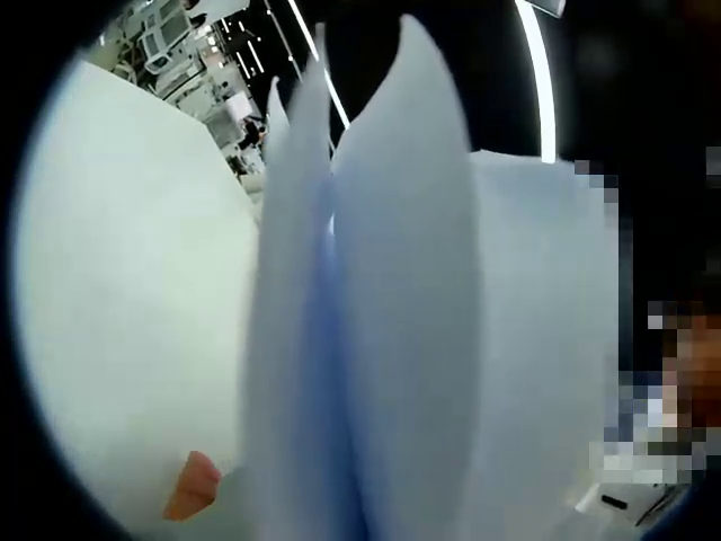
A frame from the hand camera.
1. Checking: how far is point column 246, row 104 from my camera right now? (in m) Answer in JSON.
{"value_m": 2.014}
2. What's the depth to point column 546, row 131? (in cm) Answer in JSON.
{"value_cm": 123.6}
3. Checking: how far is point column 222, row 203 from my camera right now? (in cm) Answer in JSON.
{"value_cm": 36.9}
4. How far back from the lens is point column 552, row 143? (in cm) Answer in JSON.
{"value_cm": 126.8}
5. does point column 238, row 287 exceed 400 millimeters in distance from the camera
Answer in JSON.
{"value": false}
